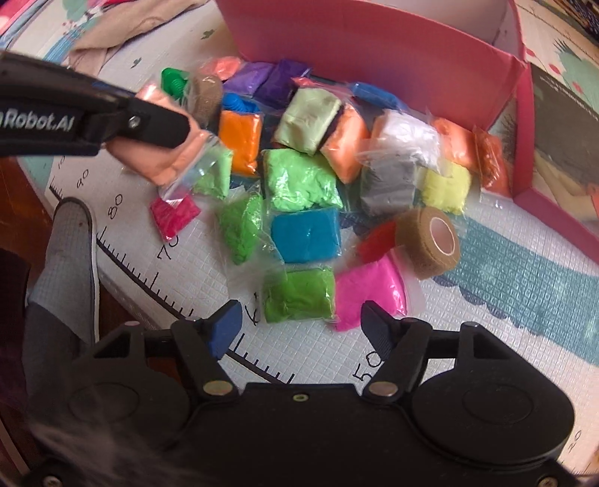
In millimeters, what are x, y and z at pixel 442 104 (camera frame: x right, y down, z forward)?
(129, -124, 207)

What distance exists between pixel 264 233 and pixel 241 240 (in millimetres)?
19

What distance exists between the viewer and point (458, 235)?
0.20m

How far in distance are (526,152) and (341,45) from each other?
20.0cm

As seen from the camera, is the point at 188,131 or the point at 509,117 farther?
the point at 509,117

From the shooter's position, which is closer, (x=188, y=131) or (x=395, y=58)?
(x=188, y=131)

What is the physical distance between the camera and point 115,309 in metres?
0.24

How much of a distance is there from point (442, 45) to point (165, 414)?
0.810 ft

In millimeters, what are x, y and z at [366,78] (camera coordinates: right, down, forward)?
(63, -156, 229)

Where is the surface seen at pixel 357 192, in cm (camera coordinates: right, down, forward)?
(4.7, -4.0, 22.2)

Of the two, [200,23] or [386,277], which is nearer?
[386,277]

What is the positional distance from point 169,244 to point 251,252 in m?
0.09

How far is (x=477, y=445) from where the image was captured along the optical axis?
0.03m

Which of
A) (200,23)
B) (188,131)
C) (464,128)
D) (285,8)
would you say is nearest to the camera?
(188,131)

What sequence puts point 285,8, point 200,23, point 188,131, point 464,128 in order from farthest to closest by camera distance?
point 200,23 → point 464,128 → point 285,8 → point 188,131

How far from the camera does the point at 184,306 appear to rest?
228 mm

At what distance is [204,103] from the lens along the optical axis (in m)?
0.22

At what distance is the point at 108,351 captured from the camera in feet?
0.22

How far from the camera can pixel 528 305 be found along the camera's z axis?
184mm

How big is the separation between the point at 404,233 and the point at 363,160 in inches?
2.27

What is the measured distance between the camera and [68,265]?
22.1cm

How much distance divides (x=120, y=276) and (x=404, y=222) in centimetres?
27.1

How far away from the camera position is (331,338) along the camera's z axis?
0.673ft
